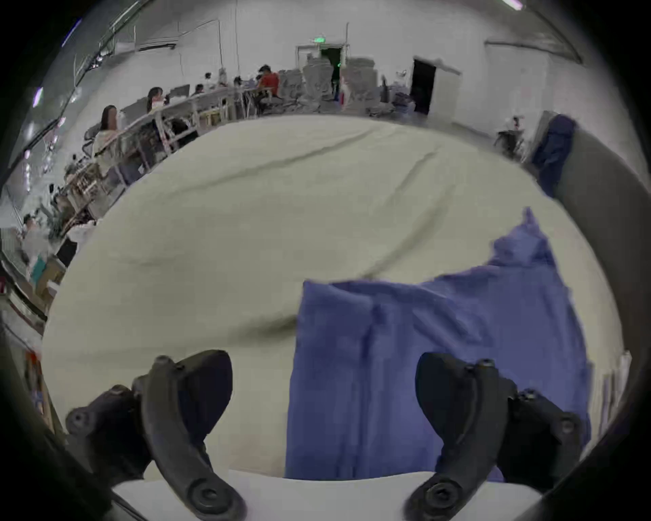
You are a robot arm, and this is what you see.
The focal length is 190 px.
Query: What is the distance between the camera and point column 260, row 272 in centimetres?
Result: Looking through the camera, point column 260, row 272 is about 20.8 centimeters away.
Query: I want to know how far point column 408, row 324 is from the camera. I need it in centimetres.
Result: Looking through the camera, point column 408, row 324 is about 16.7 centimeters away.
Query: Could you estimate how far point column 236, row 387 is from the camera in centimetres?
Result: Looking through the camera, point column 236, row 387 is about 13.2 centimeters away.
